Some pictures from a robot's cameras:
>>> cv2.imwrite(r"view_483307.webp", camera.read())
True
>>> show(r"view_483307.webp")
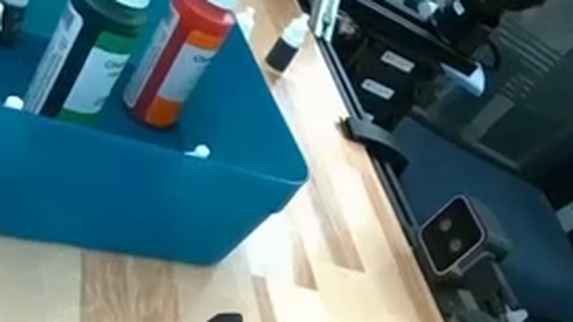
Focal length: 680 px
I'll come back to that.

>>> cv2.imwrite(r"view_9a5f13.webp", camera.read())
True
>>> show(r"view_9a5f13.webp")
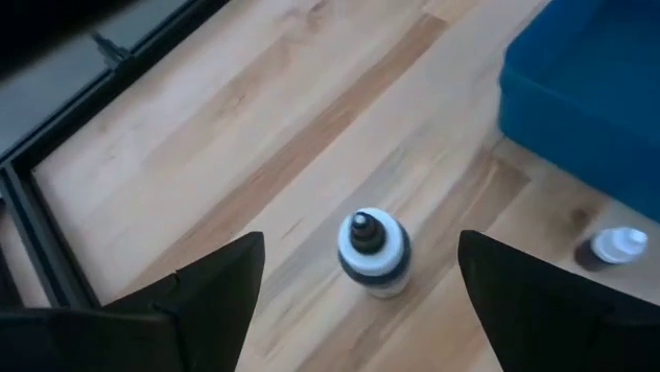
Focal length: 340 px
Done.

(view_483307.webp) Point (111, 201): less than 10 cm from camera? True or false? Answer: False.
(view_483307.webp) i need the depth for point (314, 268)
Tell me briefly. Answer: Somewhere near 39.8 cm.
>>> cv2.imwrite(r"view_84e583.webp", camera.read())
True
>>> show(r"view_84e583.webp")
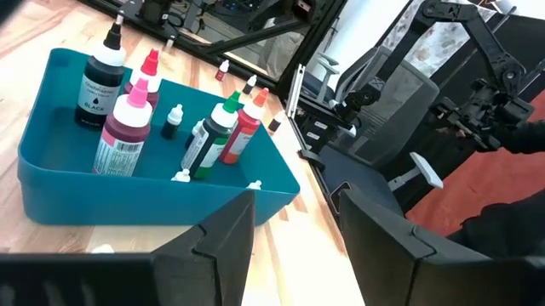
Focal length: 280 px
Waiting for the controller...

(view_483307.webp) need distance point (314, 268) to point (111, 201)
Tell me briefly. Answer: Around 15.1 cm.
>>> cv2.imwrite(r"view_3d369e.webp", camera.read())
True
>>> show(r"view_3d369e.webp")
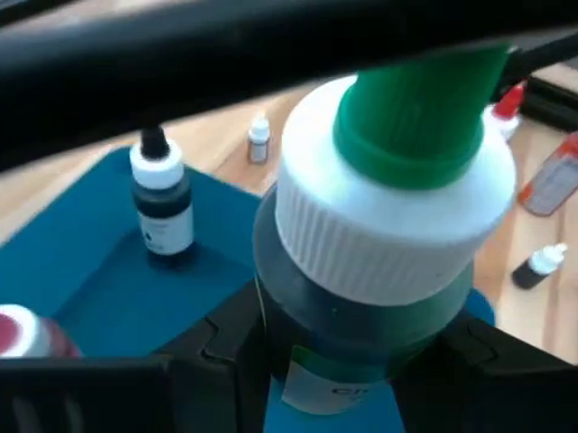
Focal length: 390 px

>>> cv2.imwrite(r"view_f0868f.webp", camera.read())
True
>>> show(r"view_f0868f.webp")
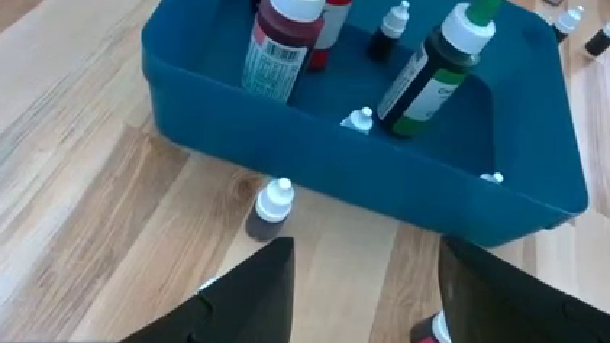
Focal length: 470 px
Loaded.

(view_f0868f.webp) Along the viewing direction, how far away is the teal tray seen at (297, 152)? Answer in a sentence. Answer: Its depth is about 25.7 cm.
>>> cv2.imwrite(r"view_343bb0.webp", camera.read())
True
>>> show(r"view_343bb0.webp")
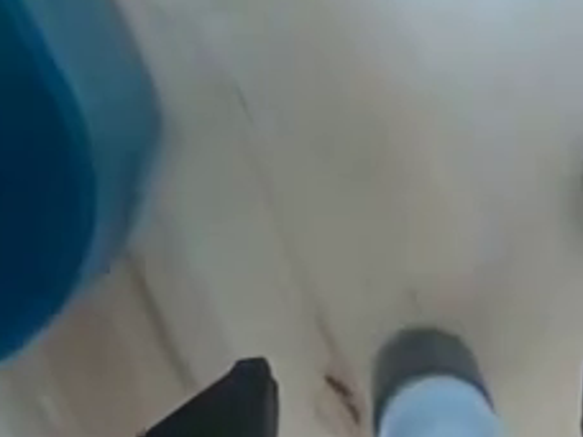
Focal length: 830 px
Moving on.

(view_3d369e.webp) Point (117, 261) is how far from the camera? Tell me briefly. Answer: Approximately 28.2 cm.
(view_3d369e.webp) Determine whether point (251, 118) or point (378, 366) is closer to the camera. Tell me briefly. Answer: Looks like point (378, 366).
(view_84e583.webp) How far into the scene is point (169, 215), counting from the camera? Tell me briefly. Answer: Close to 26.3 cm.
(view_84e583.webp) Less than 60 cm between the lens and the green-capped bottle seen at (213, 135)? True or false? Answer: True.
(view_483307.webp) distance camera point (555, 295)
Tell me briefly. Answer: Around 150.1 cm.
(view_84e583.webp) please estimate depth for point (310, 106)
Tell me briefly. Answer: 89.2 cm, roughly.
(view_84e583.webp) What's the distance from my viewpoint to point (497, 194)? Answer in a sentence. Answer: It's roughly 184.6 cm from the lens.
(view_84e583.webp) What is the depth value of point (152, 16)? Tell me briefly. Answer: Looks like 62.6 cm.
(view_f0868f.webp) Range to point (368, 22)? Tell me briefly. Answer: Approximately 38.4 cm.
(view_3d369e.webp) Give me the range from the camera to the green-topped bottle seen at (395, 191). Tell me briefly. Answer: Roughly 4.4 cm.
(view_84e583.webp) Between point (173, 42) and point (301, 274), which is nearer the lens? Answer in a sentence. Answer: Point (301, 274) sits closer.
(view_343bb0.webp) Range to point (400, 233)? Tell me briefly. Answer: Roughly 14.0 cm.
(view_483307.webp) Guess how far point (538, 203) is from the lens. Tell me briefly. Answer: Approximately 191.8 cm.
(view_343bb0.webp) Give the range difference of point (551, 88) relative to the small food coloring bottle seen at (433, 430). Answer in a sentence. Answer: Depth difference is 2.7 cm.
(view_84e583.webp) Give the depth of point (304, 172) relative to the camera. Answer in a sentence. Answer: It's roughly 54.1 cm from the lens.
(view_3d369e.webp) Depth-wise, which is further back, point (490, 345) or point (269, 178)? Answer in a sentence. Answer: The more distant is point (269, 178).
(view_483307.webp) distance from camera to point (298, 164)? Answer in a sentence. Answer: Point (298, 164) sits about 32.7 cm away.
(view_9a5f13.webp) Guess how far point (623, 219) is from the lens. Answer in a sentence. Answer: It's 21.0 cm away.
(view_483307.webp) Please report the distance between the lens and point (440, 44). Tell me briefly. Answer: Around 94.2 cm.
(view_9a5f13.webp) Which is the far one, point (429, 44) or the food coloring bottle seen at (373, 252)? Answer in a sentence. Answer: Point (429, 44), it's more distant.
